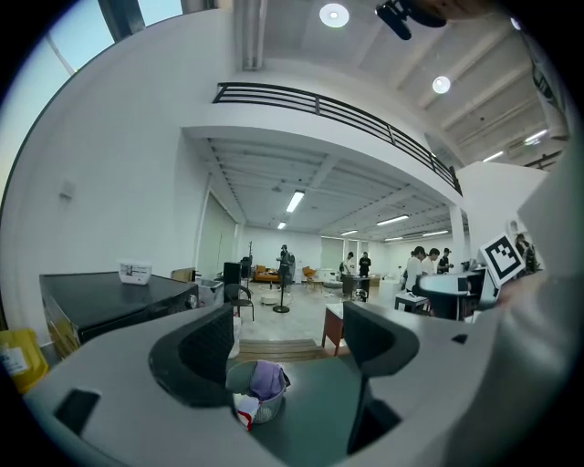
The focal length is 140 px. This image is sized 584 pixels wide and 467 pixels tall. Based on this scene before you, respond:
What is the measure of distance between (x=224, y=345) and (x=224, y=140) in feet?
8.642

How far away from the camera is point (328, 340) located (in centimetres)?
157.6

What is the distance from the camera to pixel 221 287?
2.074 metres

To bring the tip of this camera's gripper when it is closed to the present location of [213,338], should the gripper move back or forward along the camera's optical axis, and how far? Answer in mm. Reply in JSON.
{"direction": "back", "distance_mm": 51}

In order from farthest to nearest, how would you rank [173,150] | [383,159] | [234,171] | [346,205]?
[346,205]
[234,171]
[383,159]
[173,150]

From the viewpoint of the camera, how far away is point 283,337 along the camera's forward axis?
6.427 feet

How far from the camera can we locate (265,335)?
1.965 metres

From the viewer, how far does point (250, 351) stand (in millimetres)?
1359

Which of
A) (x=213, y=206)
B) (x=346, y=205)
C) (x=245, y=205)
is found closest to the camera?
(x=213, y=206)

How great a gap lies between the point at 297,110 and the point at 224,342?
2.231 metres

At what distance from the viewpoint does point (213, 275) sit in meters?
3.558

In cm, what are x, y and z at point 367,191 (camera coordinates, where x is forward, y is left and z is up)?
(308.8, -189.9, 110.3)

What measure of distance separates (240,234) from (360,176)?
476.2cm

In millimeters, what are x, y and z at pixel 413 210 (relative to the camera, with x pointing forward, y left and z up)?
(3466, -3872, 823)

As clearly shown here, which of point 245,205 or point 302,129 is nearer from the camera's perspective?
point 302,129

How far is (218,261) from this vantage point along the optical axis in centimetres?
396.7

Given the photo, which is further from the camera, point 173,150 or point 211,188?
point 211,188

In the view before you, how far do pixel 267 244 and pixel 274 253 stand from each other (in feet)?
1.400

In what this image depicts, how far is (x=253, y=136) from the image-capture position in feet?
4.908

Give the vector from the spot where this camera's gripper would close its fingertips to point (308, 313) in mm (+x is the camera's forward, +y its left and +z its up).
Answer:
(3096, -449, -1893)

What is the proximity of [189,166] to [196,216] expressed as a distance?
885 mm

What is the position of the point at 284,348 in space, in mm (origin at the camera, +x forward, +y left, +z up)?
(1494, 83, -1458)

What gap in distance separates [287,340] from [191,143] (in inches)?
125.27

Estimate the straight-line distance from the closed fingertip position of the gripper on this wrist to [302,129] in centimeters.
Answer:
193.7

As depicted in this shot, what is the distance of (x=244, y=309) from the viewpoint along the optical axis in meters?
3.065

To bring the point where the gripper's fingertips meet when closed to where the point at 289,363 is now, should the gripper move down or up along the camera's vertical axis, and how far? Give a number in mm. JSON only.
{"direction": "down", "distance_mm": 1250}
